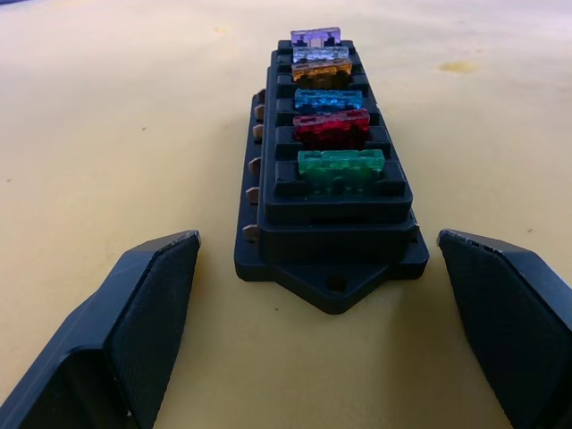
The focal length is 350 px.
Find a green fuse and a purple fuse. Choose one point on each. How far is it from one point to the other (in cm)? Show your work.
Green fuse: at (332, 172), depth: about 8.8 cm
Purple fuse: at (318, 37), depth: about 14.6 cm
Gap across the image: about 6.3 cm
Depth gap = 14.6 - 8.8 = 5.8 cm
Distance = sqrt(gap across the image^2 + depth gap^2) = sqrt(6.3^2 + 5.8^2) = 8.6 cm
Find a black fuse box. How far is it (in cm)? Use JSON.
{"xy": [328, 248], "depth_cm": 8.9}
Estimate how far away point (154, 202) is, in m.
0.123
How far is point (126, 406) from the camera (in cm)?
6.1
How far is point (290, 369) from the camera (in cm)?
8.4
